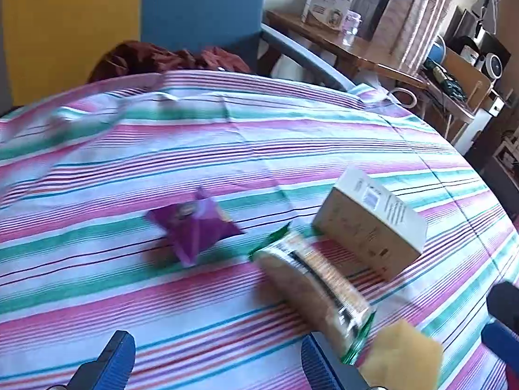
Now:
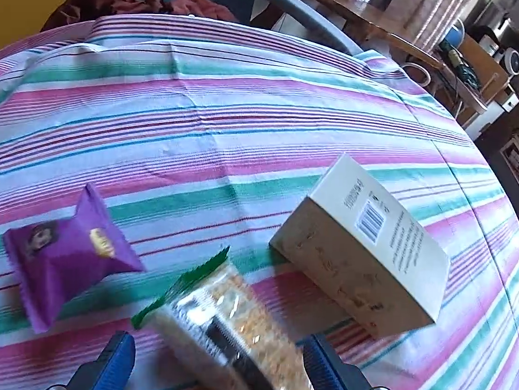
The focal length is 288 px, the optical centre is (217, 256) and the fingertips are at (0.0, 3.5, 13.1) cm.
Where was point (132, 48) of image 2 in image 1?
[197, 99]
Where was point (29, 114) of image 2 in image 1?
[131, 142]
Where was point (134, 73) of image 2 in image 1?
[201, 117]
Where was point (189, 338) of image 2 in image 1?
[283, 260]
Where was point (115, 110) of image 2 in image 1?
[195, 143]
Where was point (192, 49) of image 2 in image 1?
[236, 99]
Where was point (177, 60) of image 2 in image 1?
[228, 108]
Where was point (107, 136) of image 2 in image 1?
[194, 160]
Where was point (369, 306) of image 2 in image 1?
[379, 254]
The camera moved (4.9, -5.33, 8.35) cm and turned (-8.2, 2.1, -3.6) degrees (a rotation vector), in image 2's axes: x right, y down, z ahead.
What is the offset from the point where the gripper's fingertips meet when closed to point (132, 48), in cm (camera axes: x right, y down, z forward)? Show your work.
Match in image 1: (197, 99)
Lens distortion: too large to triangulate
Depth ≈ 18.4 cm
Right of the camera ≈ -7.1 cm
Down from the camera ≈ -17.1 cm
From the fingertips = (right, down, depth) - fingertips = (-7.1, -17.1, 18.4) - (0.0, 3.5, 13.1) = (-7.1, -20.6, 5.3) cm
Between the fingers? no
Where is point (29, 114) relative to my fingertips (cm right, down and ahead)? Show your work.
Match in image 1: (131, 142)
Lens distortion: too large to triangulate
Depth ≈ 15.7 cm
Right of the camera ≈ -13.8 cm
Down from the camera ≈ -10.3 cm
From the fingertips = (right, down, depth) - fingertips = (-13.8, -10.3, 15.7) - (0.0, 3.5, 13.1) = (-13.8, -13.8, 2.6) cm
Between the fingers? no
